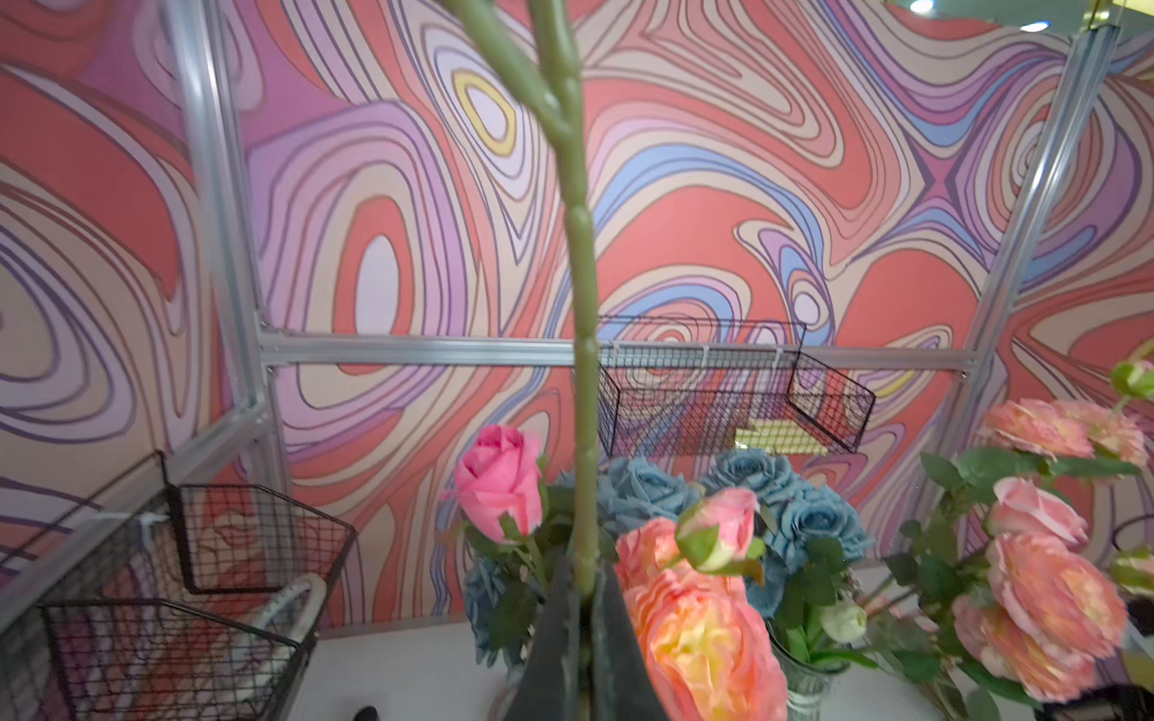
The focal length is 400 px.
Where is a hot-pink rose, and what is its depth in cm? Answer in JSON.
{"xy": [499, 474], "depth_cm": 20.6}
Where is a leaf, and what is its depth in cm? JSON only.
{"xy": [943, 474], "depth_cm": 42.1}
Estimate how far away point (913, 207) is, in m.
0.685
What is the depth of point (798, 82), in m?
0.597
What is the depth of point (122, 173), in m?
0.340
